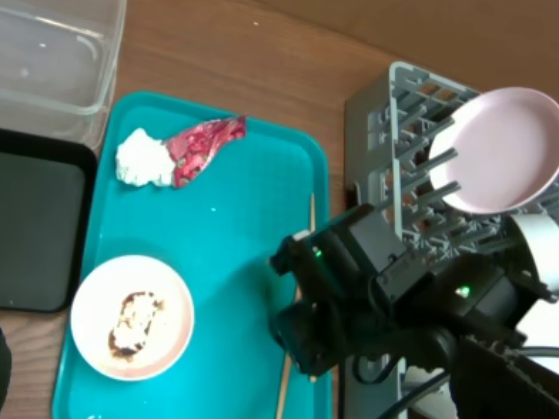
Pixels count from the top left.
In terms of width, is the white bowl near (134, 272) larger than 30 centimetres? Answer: no
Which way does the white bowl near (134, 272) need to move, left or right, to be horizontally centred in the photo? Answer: right
